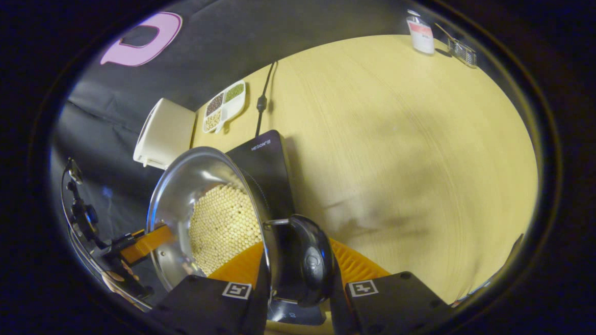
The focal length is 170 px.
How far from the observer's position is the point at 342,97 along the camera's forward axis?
0.880ft

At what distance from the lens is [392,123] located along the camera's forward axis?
21.7 cm

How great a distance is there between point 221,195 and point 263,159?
3.51 inches

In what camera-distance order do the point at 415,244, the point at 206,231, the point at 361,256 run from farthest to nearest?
the point at 206,231 > the point at 415,244 > the point at 361,256

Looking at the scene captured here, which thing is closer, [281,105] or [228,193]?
[228,193]

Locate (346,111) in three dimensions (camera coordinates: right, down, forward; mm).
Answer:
(83, -110, 256)

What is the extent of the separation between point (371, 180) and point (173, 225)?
0.34m

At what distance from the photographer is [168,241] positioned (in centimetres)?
19.3

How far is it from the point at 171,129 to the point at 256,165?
37.3 centimetres

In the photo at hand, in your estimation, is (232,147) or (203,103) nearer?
(232,147)

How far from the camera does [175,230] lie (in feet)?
0.70

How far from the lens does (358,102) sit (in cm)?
25.2

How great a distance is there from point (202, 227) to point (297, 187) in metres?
0.18

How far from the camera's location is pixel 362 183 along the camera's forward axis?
8.33 inches

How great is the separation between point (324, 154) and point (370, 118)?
0.333ft

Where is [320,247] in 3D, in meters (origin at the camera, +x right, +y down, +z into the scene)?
(0.014, 0.057, 0.090)

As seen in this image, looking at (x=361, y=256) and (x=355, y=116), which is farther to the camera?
(x=355, y=116)

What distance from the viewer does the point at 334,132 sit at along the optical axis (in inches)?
9.99

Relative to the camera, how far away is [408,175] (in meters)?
0.19

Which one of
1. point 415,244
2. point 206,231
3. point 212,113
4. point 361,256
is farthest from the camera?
point 212,113

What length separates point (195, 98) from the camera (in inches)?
16.95

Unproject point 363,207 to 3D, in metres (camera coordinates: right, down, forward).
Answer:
(0.088, 0.060, 0.200)

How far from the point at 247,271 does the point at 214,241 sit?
0.17 meters
